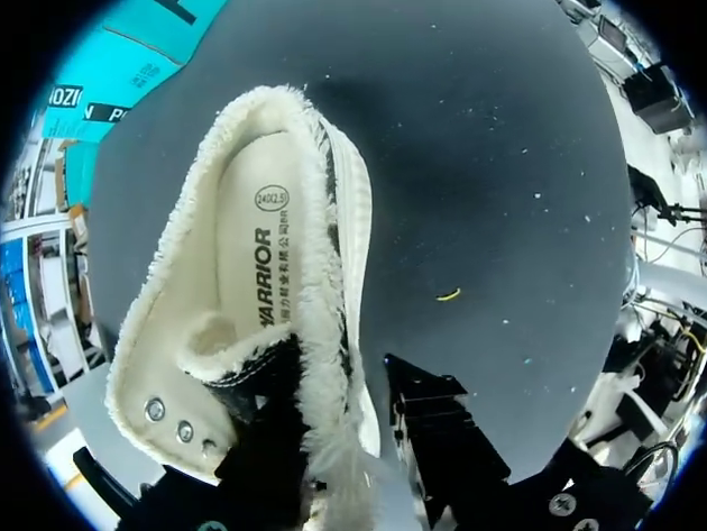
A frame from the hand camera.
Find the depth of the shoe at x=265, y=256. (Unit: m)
Approx. 0.098 meters
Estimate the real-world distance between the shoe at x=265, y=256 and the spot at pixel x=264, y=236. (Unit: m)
Approx. 0.009 meters
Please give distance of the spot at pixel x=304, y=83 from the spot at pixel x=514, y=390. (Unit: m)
Approx. 0.233 meters
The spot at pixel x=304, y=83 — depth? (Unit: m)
Approx. 0.111 meters
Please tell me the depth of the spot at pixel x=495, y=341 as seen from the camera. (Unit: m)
Approx. 0.111 meters
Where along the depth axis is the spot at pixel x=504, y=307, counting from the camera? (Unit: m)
Approx. 0.108 meters
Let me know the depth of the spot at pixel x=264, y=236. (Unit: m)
Approx. 0.097 meters
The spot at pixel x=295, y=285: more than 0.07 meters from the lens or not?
Yep
